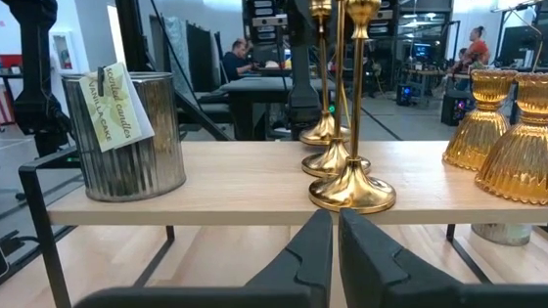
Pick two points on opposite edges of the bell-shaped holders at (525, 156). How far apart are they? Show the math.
Physical size: about 9.5 cm
Edge pixels: (524, 202), (529, 73)
Size in pixels = sqrt((529 - 524)^2 + (202 - 73)^2) = 129 px
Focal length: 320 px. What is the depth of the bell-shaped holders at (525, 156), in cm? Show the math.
Distance from the camera = focal length * physical size / size in pixels = 320 * 9.5 / 129 = 23.6 cm
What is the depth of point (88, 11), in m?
4.390
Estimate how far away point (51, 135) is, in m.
0.712
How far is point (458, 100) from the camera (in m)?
4.676
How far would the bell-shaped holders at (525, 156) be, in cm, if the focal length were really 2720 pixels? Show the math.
Distance from the camera = focal length * physical size / size in pixels = 2720 * 9.5 / 129 = 200.3 cm
